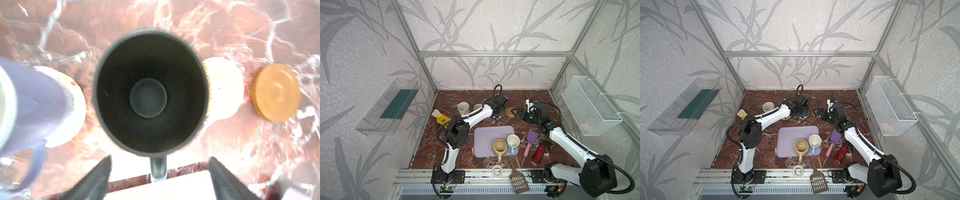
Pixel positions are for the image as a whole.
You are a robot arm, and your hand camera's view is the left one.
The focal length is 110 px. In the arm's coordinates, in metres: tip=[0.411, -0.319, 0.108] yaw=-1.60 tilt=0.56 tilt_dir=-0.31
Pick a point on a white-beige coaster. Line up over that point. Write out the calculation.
White-beige coaster: at (76, 107)
Going straight down, the gripper lands at: (158, 164)
Offset right in the image ≈ -0.107 m
Offset up in the image ≈ 0.047 m
Image right, in the arm's axes = (cos(yaw), sin(yaw)) = (cos(-1.60), sin(-1.60)) = (-0.029, -1.000)
Image up, in the arm's axes = (-sin(yaw), cos(yaw)) = (1.000, -0.029)
Move = offset right * image right + offset up * image up = -0.107 * (-0.029, -1.000) + 0.047 * (1.000, -0.029) = (0.050, 0.106) m
Goal = tip + move = (0.411, -0.319) + (0.050, 0.106) = (0.461, -0.213) m
Distance to move = sqrt(0.050^2 + 0.106^2) = 0.117 m
Lined up before moving (within 0.02 m)? 0.117 >= 0.02, so no
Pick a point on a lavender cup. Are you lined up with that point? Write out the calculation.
Lavender cup: at (34, 104)
Going straight down, the gripper lands at: (158, 164)
Offset right in the image ≈ -0.106 m
Offset up in the image ≈ 0.049 m
Image right, in the arm's axes = (cos(yaw), sin(yaw)) = (cos(-1.60), sin(-1.60)) = (-0.029, -1.000)
Image up, in the arm's axes = (-sin(yaw), cos(yaw)) = (1.000, -0.029)
Move = offset right * image right + offset up * image up = -0.106 * (-0.029, -1.000) + 0.049 * (1.000, -0.029) = (0.052, 0.105) m
Goal = tip + move = (0.411, -0.319) + (0.052, 0.105) = (0.463, -0.214) m
Distance to move = sqrt(0.052^2 + 0.105^2) = 0.117 m
Lined up (within 0.02 m)? 0.117 >= 0.02, so no
